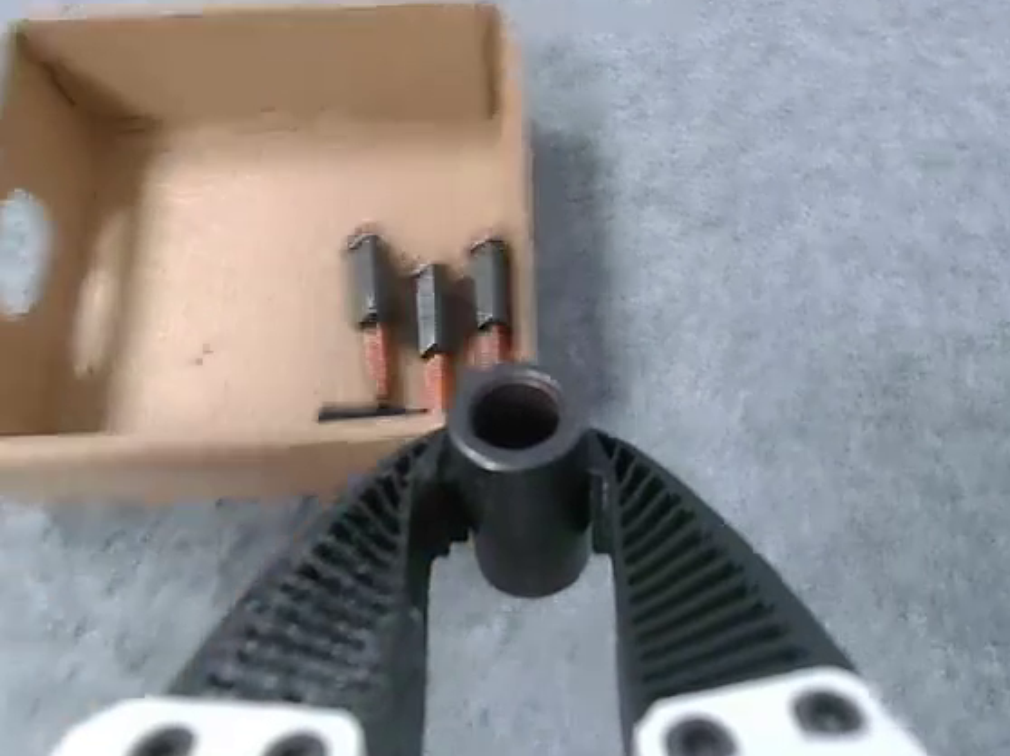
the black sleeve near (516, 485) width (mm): 19
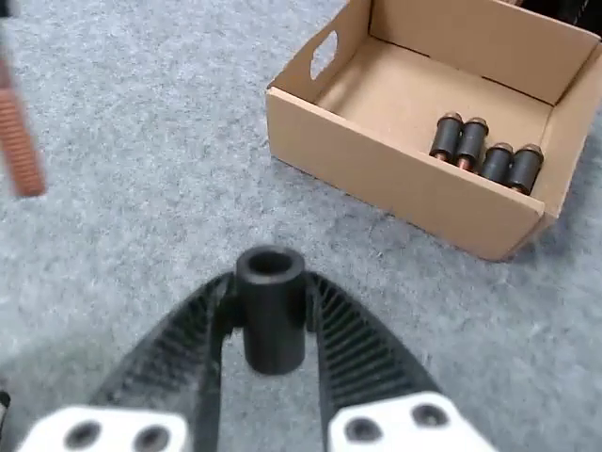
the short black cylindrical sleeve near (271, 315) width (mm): 19
